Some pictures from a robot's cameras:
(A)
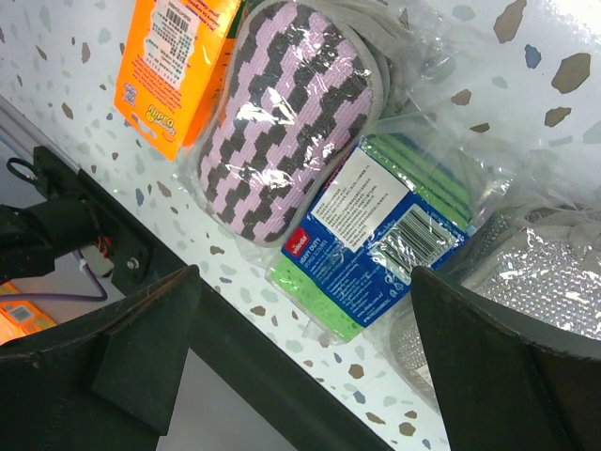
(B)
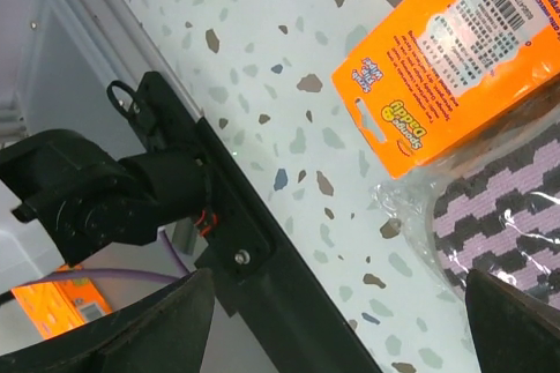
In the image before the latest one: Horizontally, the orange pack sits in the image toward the left.
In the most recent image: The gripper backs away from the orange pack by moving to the left.
